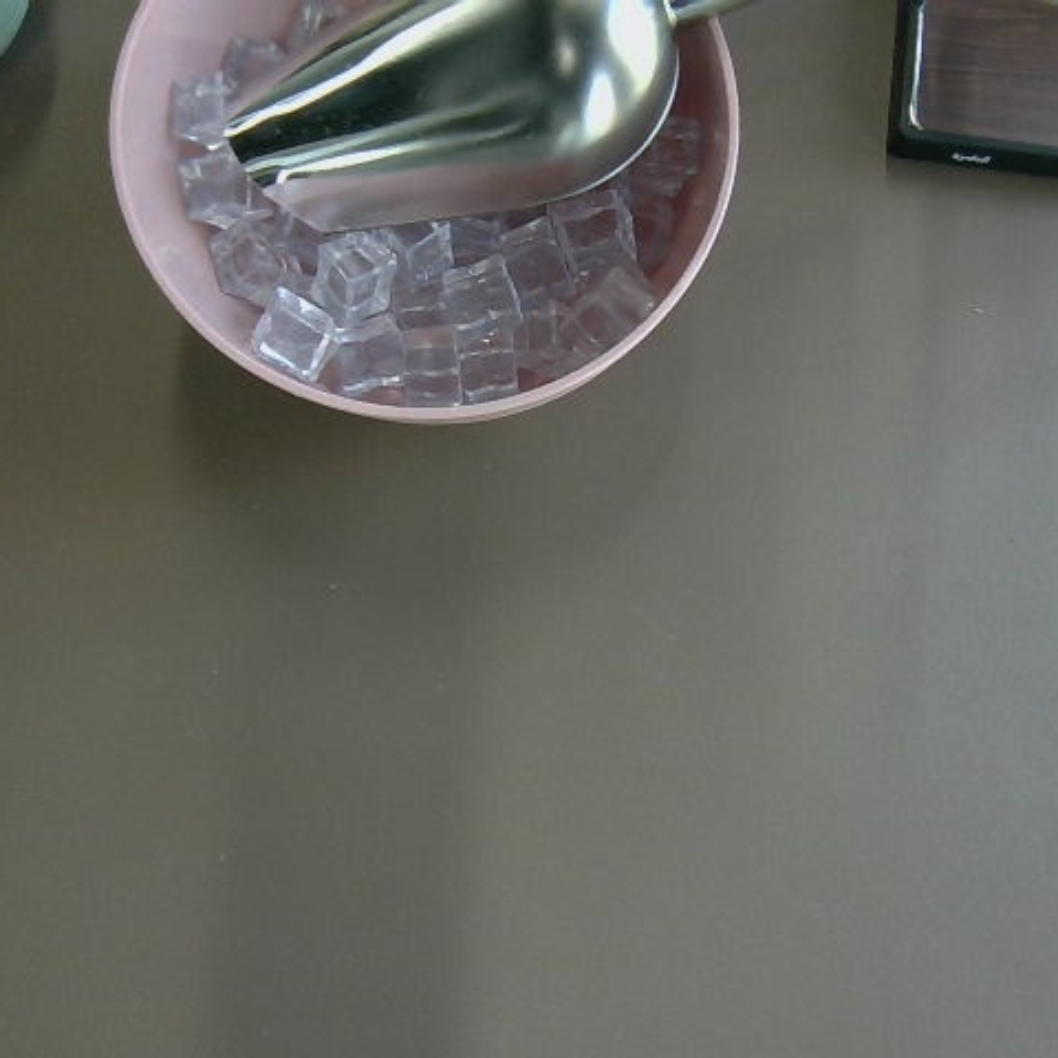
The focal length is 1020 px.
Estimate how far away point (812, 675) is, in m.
0.401
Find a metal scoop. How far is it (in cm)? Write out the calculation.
Position in the image: (479, 100)
Opposite edges: (228, 134), (678, 74)
Size in the image = sqrt((678 - 228)**2 + (134 - 74)**2) = 454 px
Physical size ~ 15.0 cm
Distance = focal length * physical size / size in the image = 1020 * 15.0 / 454 = 33.7 cm
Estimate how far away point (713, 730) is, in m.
0.396
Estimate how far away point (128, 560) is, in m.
0.395
